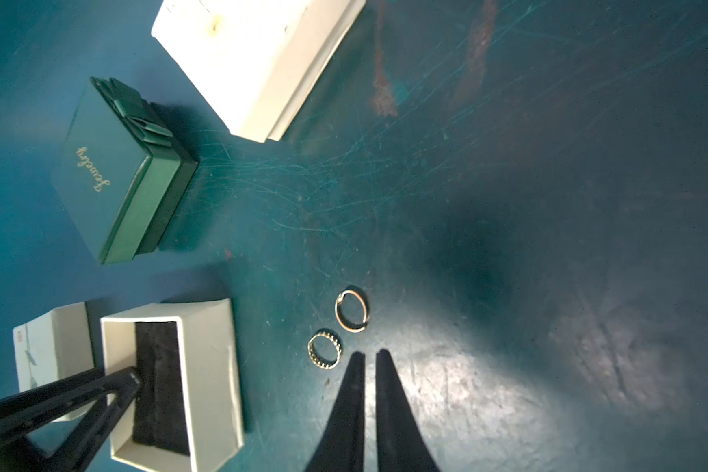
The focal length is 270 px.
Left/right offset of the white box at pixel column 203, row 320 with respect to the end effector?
Left: 0.100 m.
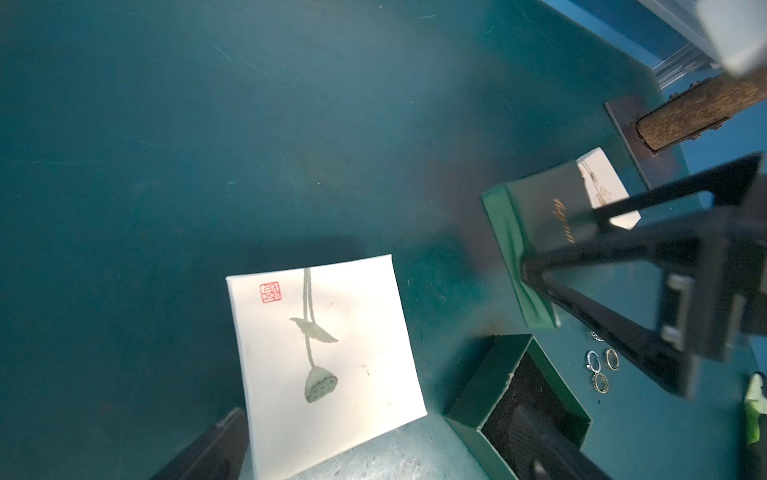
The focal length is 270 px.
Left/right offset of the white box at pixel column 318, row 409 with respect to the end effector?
Left: 0.029 m.
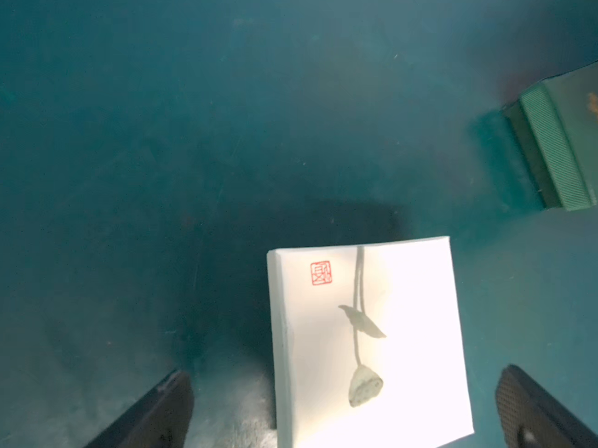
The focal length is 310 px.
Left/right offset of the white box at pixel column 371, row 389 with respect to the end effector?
Right: 0.011 m.
